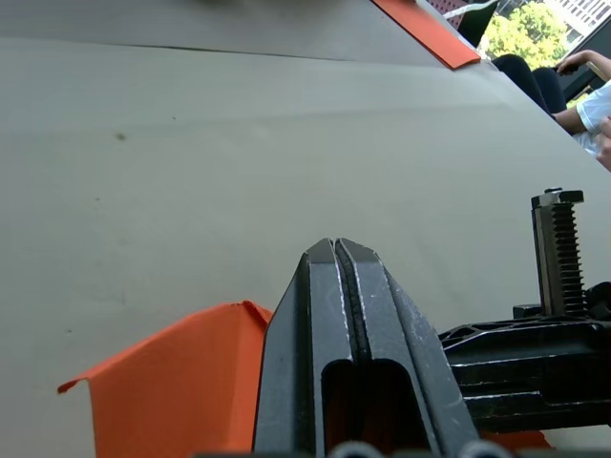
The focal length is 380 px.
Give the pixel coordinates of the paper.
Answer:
(182, 383)

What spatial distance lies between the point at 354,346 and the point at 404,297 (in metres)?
0.015

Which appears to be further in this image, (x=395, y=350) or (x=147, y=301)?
(x=147, y=301)

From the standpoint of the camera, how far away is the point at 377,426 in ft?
0.203

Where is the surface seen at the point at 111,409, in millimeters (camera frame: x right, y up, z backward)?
(-46, -43, -88)

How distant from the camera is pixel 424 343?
0.064 metres

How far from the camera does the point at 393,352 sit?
61mm

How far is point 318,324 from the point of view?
6.4cm

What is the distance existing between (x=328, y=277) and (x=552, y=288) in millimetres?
104

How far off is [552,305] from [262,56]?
223 mm

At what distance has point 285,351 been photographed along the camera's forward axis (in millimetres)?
62

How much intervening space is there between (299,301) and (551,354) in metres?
0.083

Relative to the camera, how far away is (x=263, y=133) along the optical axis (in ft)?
0.663

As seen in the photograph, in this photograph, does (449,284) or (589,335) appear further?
(449,284)

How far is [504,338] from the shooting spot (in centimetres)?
10.9

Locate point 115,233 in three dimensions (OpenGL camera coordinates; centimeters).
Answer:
(-6.5, -0.2, -12.9)

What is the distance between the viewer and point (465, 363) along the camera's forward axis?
0.344 feet

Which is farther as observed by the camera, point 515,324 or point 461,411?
point 515,324
